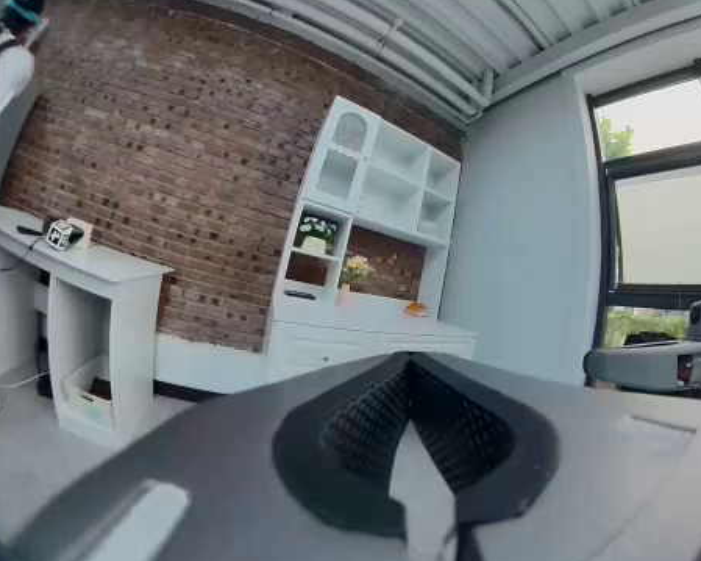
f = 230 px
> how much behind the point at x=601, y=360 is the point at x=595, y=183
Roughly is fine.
About 75 cm.
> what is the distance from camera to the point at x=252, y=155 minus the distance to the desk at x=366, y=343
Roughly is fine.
About 37 cm.
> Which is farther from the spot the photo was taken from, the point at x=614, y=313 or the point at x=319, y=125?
The point at x=319, y=125.
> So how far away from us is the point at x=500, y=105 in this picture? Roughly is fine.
About 149 cm.
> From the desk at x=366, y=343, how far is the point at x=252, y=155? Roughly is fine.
About 125 cm.
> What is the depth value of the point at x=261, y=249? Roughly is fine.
About 141 cm.
